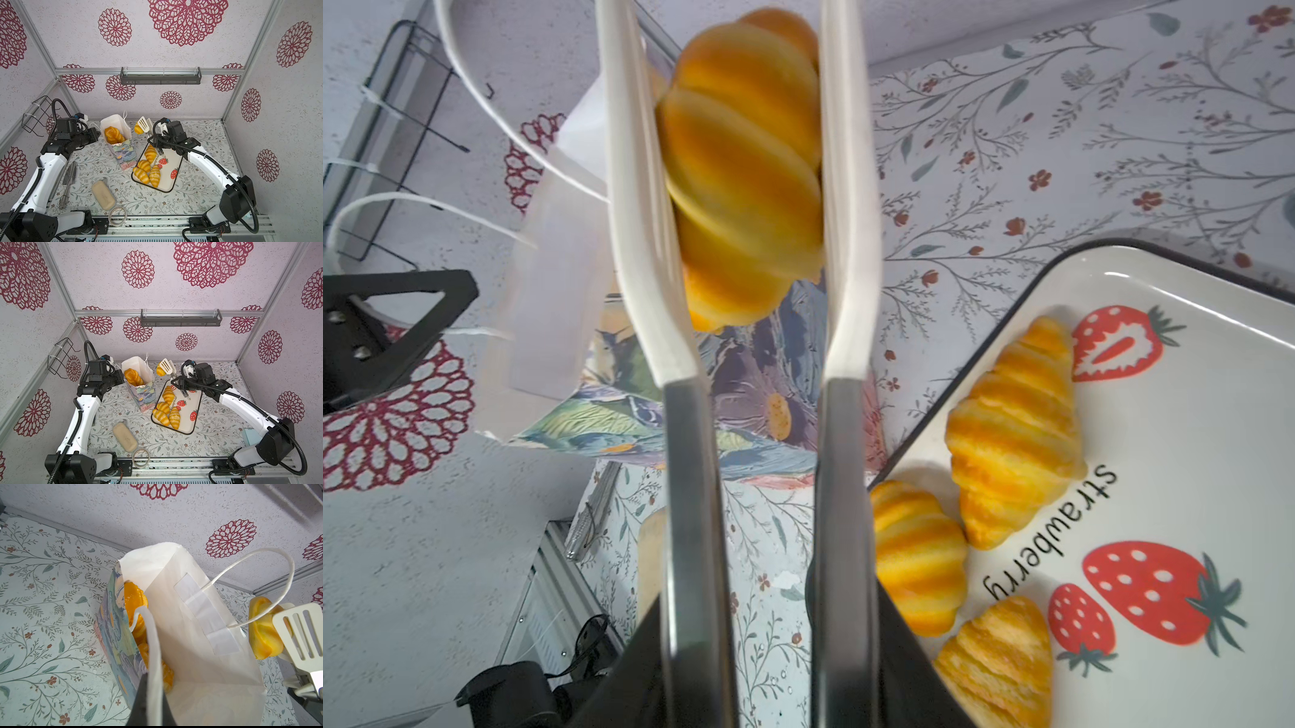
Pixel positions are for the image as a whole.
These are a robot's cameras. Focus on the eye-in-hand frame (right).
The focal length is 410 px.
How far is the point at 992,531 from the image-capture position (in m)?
0.275

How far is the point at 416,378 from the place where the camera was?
495 millimetres

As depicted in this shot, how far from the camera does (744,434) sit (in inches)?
8.83

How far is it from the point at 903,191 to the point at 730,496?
1.160ft

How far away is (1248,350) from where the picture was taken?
250 mm

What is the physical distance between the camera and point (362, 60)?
1.277 ft

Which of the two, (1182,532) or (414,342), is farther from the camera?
(1182,532)

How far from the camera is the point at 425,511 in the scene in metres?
0.532

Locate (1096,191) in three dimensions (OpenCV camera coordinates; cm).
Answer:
(21.3, -12.1, 32.1)

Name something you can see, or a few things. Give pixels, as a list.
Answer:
- striped golden croissant (744, 165)

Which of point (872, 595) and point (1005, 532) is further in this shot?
point (1005, 532)

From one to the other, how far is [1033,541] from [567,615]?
0.607 m

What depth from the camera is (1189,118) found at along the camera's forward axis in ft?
0.987

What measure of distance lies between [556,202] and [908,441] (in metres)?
0.317

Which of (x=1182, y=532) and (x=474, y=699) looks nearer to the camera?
(x=1182, y=532)

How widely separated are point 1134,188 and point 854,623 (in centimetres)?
36.6

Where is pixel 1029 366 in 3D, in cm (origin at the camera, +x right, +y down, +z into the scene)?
(14.2, 0.2, 28.0)

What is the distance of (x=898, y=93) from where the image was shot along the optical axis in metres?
0.462
